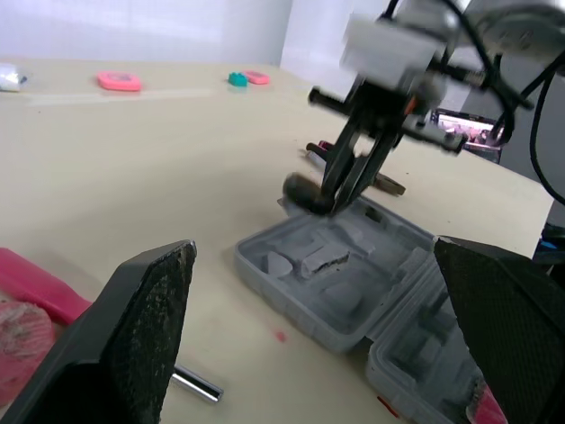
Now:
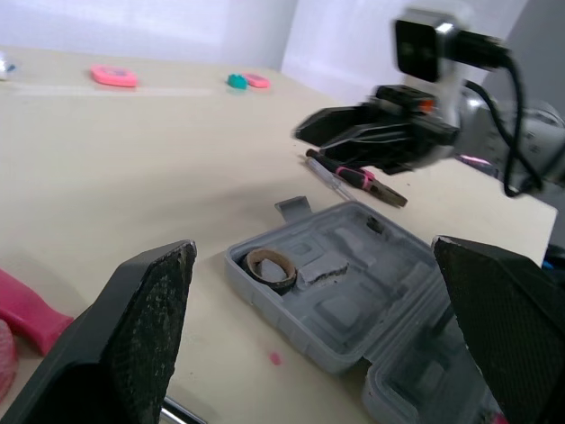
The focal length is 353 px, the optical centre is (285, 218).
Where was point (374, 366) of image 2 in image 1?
[376, 344]
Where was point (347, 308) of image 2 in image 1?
[349, 293]
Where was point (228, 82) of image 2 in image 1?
[228, 80]
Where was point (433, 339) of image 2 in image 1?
[430, 319]
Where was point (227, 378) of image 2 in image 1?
[241, 359]
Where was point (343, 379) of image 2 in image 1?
[348, 356]
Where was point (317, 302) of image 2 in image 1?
[321, 289]
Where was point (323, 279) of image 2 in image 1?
[326, 268]
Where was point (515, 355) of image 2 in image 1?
on the gripper
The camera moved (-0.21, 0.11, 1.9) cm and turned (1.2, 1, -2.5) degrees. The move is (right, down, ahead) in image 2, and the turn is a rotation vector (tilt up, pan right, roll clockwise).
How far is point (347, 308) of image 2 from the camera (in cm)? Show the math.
Same point in image 1: (349, 293)
Lens distortion: small
With the camera's turn undone = (349, 293) rotated by (-1.2, -1, 2.5) degrees = (339, 303)
Disparity in x = 339 − 347 = -8 px, too small to triangulate
Depth by eye ≈ 24.8 cm
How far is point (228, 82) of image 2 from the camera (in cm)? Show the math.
Same point in image 1: (228, 80)
Lens distortion: small
With the camera's turn undone = (228, 80) rotated by (-1.2, -1, 2.5) degrees = (228, 86)
Disparity in y = 86 − 82 = 4 px, too small to triangulate
Depth by eye ≈ 71.4 cm
